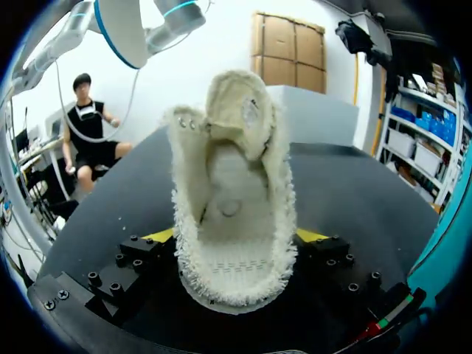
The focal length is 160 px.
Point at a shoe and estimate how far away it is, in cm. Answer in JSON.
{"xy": [231, 222], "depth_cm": 12.4}
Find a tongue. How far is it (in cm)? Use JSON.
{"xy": [237, 111], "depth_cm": 14.5}
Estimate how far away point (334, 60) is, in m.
1.19
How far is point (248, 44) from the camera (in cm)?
113.9
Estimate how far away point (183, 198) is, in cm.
9.8
